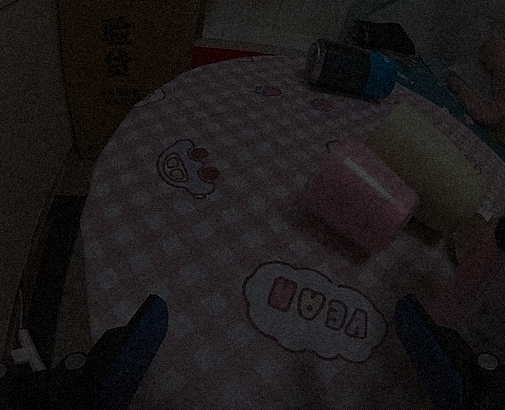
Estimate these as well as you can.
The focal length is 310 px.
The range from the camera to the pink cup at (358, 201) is 18.5 cm.
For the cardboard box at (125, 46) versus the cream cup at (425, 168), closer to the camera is the cream cup.
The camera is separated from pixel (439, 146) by 20.8 cm.
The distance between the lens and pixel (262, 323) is 17.0 cm.
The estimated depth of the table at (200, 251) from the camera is 19.5 cm.
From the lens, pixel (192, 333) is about 15.9 cm away.
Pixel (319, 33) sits 149.4 cm from the camera.
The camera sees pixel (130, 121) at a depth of 27.1 cm.
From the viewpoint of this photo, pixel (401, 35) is 126.7 cm away.
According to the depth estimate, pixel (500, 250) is 10.2 cm from the camera.
